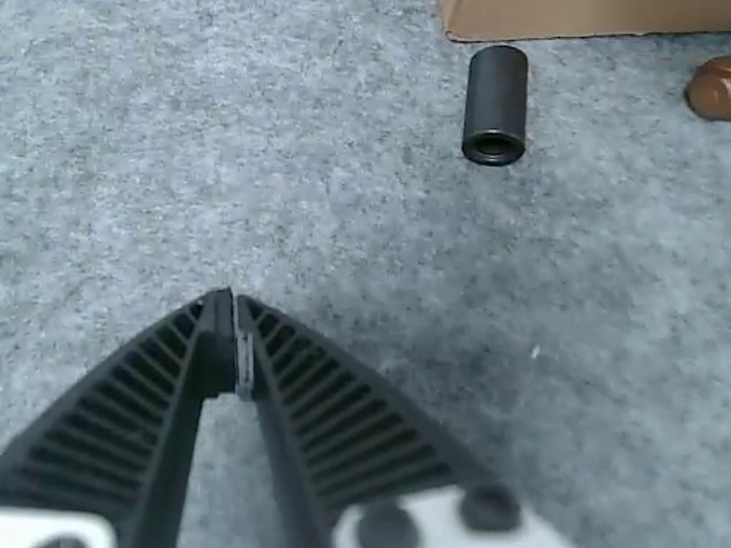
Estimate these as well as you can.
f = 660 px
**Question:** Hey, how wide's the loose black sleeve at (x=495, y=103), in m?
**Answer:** 0.018 m.

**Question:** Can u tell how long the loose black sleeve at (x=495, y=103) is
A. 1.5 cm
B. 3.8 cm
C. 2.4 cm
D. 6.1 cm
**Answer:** B.

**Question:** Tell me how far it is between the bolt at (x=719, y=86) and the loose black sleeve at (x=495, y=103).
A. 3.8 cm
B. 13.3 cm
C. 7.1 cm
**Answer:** C.

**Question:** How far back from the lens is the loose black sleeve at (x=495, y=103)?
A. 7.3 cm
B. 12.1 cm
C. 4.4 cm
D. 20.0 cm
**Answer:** D.

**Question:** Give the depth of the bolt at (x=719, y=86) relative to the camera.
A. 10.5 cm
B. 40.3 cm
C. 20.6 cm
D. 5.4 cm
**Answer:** C.

